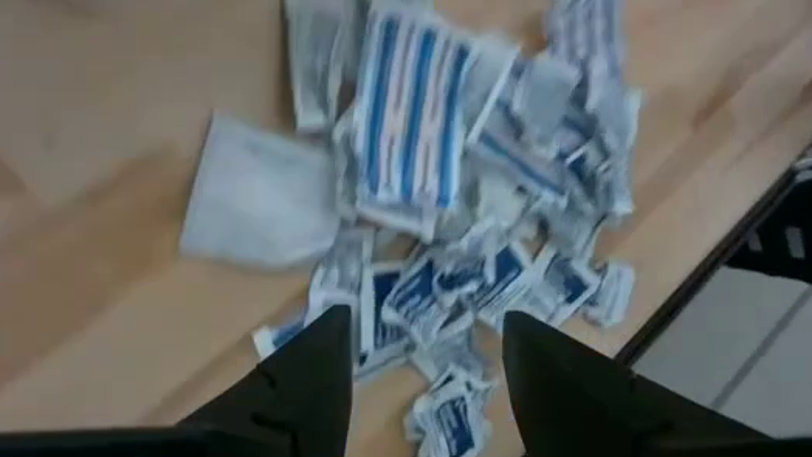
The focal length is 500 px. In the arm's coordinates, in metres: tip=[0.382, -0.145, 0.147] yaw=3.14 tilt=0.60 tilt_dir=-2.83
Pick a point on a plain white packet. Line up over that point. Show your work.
Plain white packet: pixel (262, 217)
Where the gripper would land: (249, 245)
Offset right in the image ≈ 0.006 m
Offset up in the image ≈ 0.011 m
Image right, in the arm's axes = (cos(yaw), sin(yaw)) = (cos(3.14), sin(3.14)) = (-1.000, 0.002)
Image up, in the arm's axes = (-sin(yaw), cos(yaw)) = (-0.002, -1.000)
Move = offset right * image right + offset up * image up = 0.006 * (-1.000, 0.002) + 0.011 * (-0.002, -1.000) = (-0.006, -0.011) m
Target = tip + move = (0.382, -0.145) + (-0.006, -0.011) = (0.376, -0.156) m
Length of the move = sqrt((-0.006)^2 + (-0.011)^2) = 0.013 m
Already lined up (within 0.02 m)? 0.013 < 0.02, so yes
